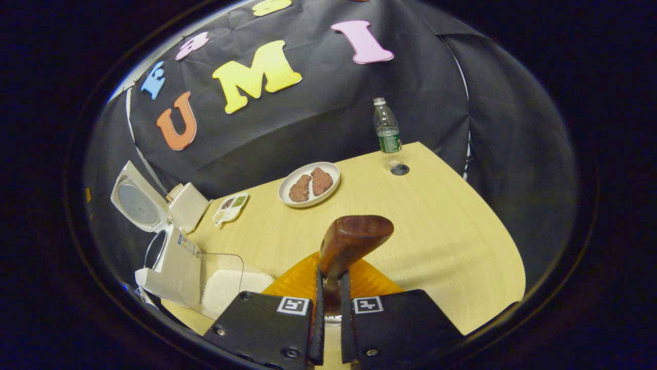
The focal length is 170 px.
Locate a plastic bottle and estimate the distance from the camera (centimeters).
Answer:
[386, 128], 36.9 centimeters

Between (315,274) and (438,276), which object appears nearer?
(315,274)

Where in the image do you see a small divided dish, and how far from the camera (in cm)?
(231,208), 55.2 cm

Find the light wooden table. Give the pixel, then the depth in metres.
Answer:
(436, 231), 0.249 metres

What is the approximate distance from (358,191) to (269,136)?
0.461m

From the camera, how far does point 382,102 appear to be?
34.2cm

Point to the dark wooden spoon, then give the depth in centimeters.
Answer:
[354, 239], 7.1 centimeters

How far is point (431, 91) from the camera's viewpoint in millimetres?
493

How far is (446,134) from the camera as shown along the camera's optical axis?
1.982 feet

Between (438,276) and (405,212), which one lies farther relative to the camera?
(405,212)

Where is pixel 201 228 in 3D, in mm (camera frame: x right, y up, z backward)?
(-547, -194, -528)

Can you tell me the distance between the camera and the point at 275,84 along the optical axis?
1.665 ft

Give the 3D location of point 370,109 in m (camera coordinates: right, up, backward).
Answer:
(0.162, 0.357, -0.570)

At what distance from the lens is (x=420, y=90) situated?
1.637 feet

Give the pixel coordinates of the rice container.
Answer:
(231, 285)

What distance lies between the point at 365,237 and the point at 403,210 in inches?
11.41

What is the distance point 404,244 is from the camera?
0.258 m

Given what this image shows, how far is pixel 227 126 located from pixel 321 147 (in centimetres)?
44.7

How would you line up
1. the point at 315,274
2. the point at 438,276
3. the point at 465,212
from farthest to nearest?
the point at 465,212 > the point at 438,276 > the point at 315,274

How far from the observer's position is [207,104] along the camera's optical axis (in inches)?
19.71

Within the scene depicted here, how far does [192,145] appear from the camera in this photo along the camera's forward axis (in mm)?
589

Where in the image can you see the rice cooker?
(172, 257)

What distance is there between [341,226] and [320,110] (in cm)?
62.2
